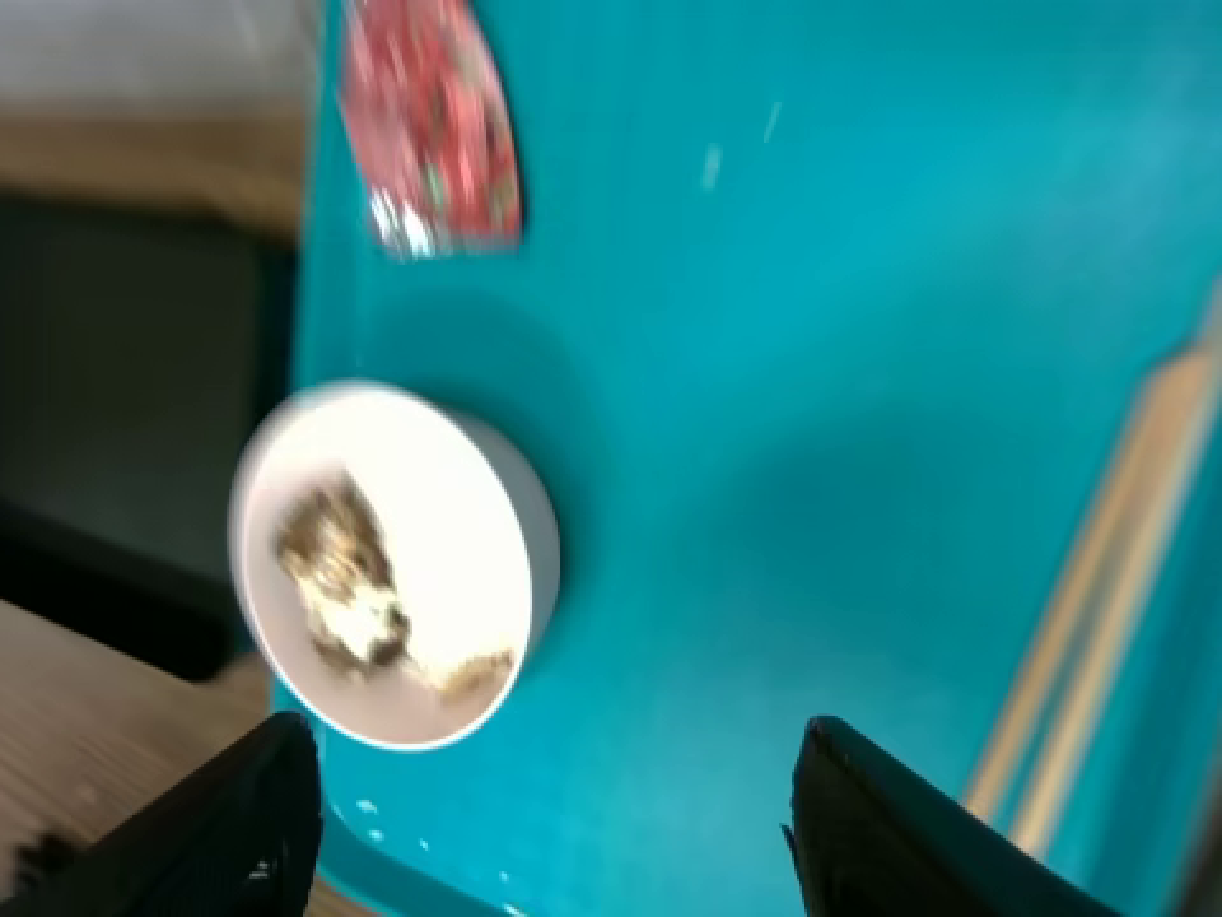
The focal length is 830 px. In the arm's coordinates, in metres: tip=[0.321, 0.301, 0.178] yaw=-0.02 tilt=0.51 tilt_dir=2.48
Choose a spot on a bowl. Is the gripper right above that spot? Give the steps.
Bowl: pixel (449, 485)
Spot straight below the gripper: (793, 500)
Offset right in the image ~ -0.114 m
Offset up in the image ~ 0.000 m
Image right, in the arm's axes = (cos(yaw), sin(yaw)) = (cos(-0.02), sin(-0.02)) = (1.000, -0.020)
Image up, in the arm's axes = (-sin(yaw), cos(yaw)) = (0.020, 1.000)
Move = offset right * image right + offset up * image up = -0.114 * (1.000, -0.020) + 0.000 * (0.020, 1.000) = (-0.114, 0.002) m
New position = tip + move = (0.321, 0.301) + (-0.114, 0.002) = (0.207, 0.303) m
Distance to move = sqrt((-0.114)**2 + 0.002**2) = 0.114 m
Lined up (within 0.02 m)? 0.114 >= 0.02, so no
